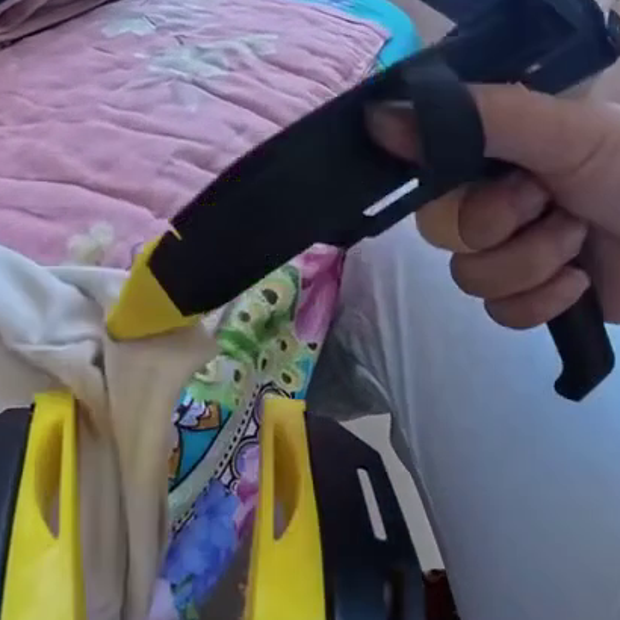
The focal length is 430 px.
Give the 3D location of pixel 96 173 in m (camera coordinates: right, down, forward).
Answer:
(-0.145, -0.104, 0.273)

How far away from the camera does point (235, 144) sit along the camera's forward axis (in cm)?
33.5

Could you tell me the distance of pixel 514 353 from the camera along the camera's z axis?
0.778 ft

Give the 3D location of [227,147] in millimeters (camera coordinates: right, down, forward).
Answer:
(-59, -131, 330)

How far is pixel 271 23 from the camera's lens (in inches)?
21.13

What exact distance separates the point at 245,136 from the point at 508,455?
0.298 metres

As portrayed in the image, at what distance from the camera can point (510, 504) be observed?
0.207m

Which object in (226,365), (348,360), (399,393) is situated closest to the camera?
(226,365)

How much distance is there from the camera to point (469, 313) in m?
0.268

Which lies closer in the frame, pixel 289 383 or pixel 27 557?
pixel 27 557

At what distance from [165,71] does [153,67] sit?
17mm

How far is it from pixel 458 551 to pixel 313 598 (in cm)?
21.4

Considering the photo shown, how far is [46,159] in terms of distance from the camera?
272 mm

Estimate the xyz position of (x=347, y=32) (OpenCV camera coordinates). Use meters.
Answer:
(0.079, -0.399, 0.571)

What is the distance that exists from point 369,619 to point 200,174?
296mm

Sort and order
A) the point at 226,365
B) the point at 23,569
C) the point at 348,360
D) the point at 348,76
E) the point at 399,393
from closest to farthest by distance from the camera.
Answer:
1. the point at 23,569
2. the point at 226,365
3. the point at 399,393
4. the point at 348,360
5. the point at 348,76

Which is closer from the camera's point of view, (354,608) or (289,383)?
(354,608)

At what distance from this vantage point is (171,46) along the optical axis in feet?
1.422

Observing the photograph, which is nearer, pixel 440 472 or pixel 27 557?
pixel 27 557

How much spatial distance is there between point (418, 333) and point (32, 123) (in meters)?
0.348

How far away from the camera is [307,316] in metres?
0.335

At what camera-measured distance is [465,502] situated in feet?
0.761

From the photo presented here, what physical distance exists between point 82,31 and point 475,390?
1.872ft
